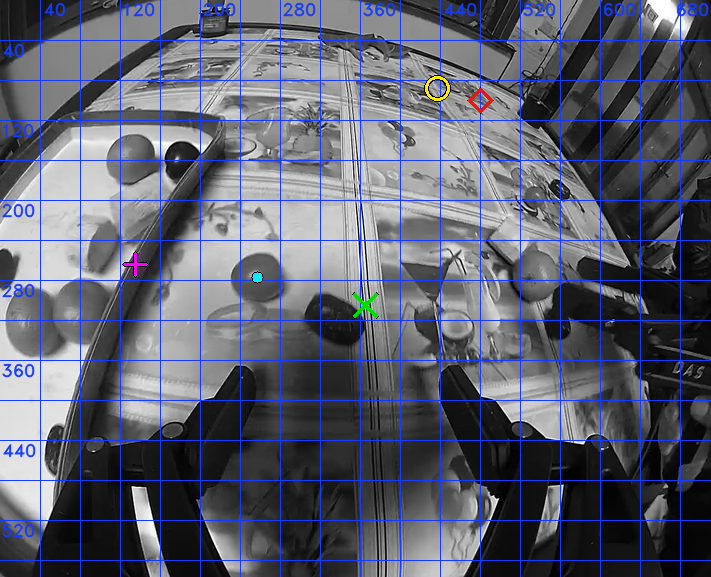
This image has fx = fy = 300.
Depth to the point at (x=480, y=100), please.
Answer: About 440 mm
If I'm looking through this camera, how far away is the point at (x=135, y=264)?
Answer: About 110 mm
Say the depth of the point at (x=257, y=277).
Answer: About 135 mm
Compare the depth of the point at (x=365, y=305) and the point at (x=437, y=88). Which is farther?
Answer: The point at (x=437, y=88)
